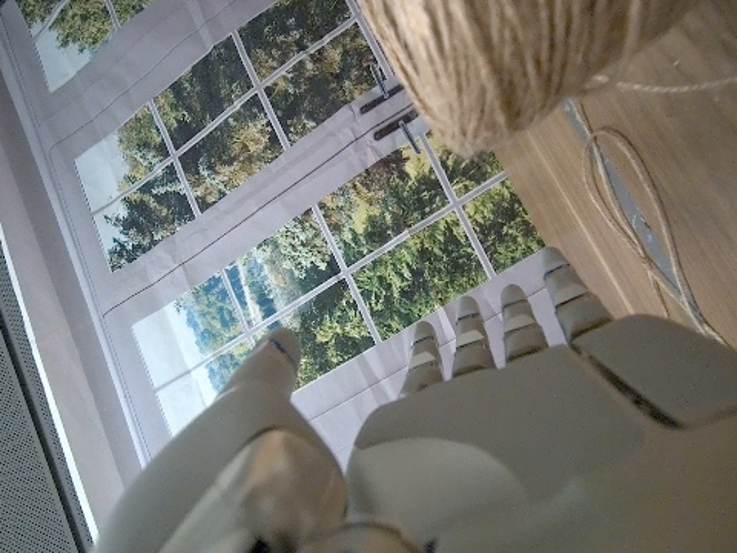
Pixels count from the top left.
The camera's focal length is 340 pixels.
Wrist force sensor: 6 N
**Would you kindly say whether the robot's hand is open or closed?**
It is open.

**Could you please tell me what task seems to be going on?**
The robot hand seems to be reaching towards a spool of twine, perhaps to pick it up.

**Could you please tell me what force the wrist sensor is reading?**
6 N

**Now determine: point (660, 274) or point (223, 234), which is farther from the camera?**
point (223, 234)

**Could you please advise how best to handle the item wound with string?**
Grip it gently around its sides, keeping the loose strand clear.

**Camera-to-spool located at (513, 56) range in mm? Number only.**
62

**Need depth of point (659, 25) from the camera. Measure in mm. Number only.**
67

